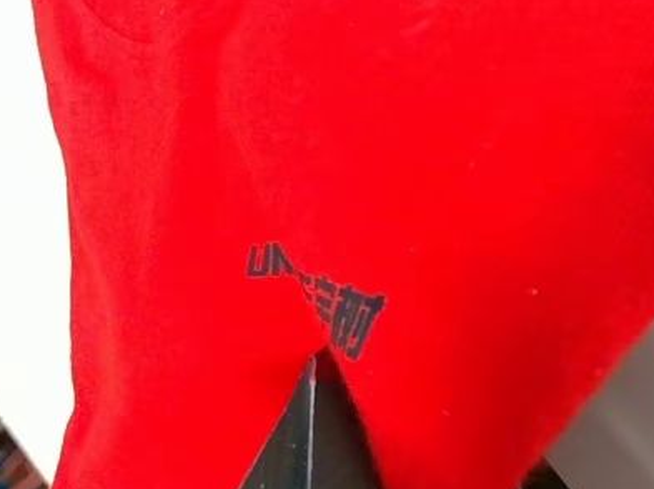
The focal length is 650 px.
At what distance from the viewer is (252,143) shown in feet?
0.34

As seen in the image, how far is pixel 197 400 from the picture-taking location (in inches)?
4.81

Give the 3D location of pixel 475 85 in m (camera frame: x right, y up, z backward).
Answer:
(0.016, 0.017, -0.070)

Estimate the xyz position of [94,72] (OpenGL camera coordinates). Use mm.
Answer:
(-62, 46, -178)

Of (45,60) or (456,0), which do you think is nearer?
(456,0)

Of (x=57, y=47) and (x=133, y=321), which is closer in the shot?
(x=133, y=321)

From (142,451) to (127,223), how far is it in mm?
50

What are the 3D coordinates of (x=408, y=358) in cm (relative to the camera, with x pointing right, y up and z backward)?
(0.8, -1.1, -6.5)

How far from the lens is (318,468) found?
6.3 centimetres

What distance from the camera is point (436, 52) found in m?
0.07

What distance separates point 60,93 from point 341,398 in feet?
0.53

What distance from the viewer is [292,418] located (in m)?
0.07

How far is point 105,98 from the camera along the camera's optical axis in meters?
0.17

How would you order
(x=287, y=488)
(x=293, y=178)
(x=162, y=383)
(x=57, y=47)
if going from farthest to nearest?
(x=57, y=47) > (x=162, y=383) > (x=293, y=178) > (x=287, y=488)

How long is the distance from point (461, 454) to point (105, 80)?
14.5 cm

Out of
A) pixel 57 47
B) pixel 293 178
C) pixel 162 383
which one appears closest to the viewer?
pixel 293 178

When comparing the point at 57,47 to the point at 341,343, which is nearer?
the point at 341,343

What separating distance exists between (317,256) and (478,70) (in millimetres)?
28

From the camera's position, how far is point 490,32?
0.07 m

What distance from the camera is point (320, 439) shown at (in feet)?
0.21

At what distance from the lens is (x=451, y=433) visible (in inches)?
2.43
